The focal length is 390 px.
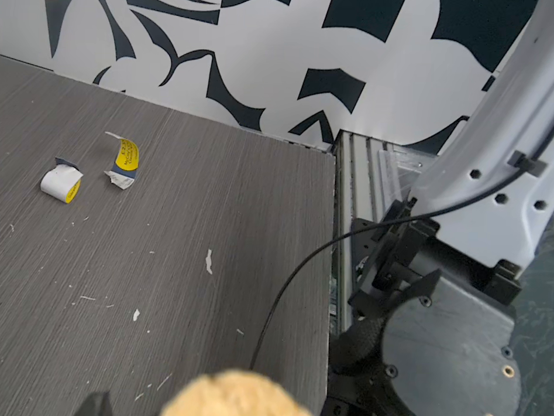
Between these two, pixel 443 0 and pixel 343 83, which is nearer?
pixel 443 0

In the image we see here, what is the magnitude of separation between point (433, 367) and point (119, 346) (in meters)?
0.298

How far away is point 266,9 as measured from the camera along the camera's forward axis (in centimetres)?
62.9

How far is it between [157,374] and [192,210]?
8.73 inches

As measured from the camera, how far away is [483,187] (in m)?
0.253

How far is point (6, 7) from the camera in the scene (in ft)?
2.090

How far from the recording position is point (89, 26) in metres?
0.656

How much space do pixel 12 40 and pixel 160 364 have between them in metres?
0.685

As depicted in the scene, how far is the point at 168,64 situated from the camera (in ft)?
2.283

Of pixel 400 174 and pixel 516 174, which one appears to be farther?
pixel 400 174

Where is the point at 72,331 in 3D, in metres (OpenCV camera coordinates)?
(-0.210, 0.121, 0.372)

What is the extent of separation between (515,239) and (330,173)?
44.0 cm

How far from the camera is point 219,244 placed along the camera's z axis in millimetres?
514

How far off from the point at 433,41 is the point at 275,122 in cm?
26.5

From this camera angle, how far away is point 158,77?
2.339 ft

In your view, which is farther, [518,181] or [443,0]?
[443,0]

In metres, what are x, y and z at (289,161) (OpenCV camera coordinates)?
(0.014, -0.074, 0.679)

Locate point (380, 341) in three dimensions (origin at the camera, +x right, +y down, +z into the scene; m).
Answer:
(0.045, 0.058, 0.203)

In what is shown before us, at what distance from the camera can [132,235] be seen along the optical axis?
47.5 centimetres

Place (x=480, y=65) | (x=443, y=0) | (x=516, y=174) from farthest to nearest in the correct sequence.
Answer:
(x=480, y=65)
(x=443, y=0)
(x=516, y=174)

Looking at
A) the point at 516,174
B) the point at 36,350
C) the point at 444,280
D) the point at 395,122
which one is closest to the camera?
the point at 444,280

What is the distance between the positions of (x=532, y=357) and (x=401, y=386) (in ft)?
1.397

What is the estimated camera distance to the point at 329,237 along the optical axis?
1.913 ft
